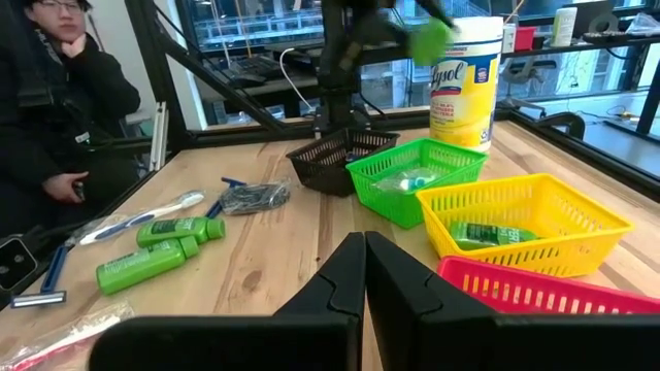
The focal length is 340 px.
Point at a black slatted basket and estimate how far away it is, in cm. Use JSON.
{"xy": [352, 145], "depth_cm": 61.8}
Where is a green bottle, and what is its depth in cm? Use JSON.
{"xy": [157, 259], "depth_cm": 35.5}
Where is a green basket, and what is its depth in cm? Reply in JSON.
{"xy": [448, 159], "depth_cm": 48.2}
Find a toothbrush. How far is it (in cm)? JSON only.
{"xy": [189, 199], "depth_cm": 50.0}
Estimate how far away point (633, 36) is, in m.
2.413
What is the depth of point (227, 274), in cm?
35.6
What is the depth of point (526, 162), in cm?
53.8
